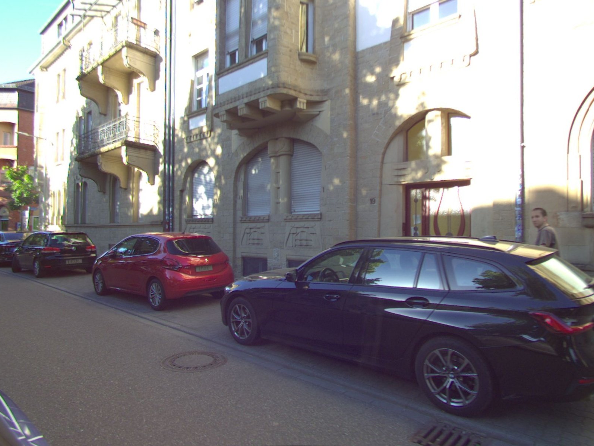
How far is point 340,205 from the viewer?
8310mm

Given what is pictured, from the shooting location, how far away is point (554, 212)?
5.10 meters

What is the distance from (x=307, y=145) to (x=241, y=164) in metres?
2.37

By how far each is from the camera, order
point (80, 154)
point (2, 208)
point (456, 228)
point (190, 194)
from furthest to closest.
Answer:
point (2, 208)
point (80, 154)
point (190, 194)
point (456, 228)

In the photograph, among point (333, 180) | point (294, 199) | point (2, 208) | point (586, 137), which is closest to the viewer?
point (586, 137)

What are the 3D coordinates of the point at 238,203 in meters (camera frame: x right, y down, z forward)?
(-1.69, -0.56, 10.82)

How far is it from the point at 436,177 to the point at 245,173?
219 inches

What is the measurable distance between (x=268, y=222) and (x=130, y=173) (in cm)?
832

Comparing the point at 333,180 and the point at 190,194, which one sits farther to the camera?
the point at 190,194

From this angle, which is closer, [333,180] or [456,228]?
[456,228]

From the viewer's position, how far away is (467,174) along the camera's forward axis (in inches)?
275

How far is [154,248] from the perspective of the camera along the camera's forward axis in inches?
286

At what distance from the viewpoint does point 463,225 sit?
23.7 feet

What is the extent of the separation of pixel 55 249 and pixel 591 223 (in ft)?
44.4

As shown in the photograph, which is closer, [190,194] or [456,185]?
[456,185]

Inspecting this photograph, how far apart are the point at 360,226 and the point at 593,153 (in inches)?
167

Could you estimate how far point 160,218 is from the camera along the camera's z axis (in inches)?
534

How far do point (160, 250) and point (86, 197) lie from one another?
14.5 m

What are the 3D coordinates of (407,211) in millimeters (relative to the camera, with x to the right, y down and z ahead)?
(2378, -237, 7984)

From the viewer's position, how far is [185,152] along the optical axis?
13.2 m

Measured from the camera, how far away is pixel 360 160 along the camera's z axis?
833 cm

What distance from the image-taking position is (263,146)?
10.2 metres

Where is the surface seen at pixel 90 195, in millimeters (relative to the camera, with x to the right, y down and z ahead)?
(-10084, -1293, 18179)
